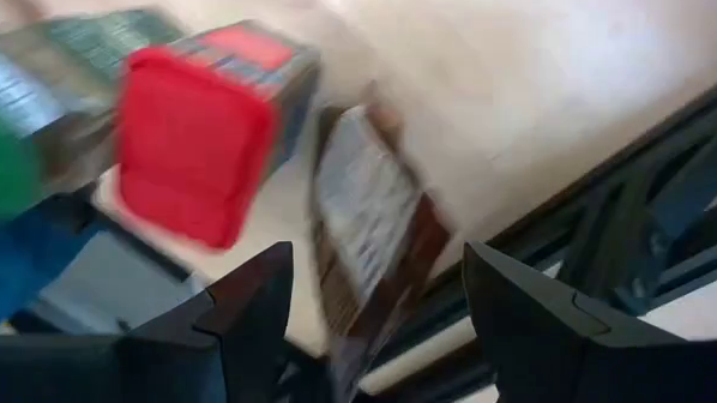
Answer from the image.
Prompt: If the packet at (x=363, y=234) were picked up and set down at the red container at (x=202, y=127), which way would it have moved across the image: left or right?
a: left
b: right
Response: a

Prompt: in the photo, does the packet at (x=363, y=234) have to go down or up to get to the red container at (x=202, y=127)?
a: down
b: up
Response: b

